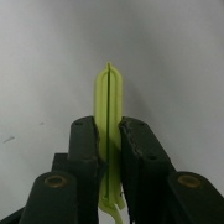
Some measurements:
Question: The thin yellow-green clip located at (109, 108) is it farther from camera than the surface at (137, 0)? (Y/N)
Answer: N.

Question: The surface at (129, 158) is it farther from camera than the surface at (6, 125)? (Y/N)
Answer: N.

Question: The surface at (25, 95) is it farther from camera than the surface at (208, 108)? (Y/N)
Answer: N.

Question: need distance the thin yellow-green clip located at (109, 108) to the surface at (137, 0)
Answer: My estimate is 3.7 inches.

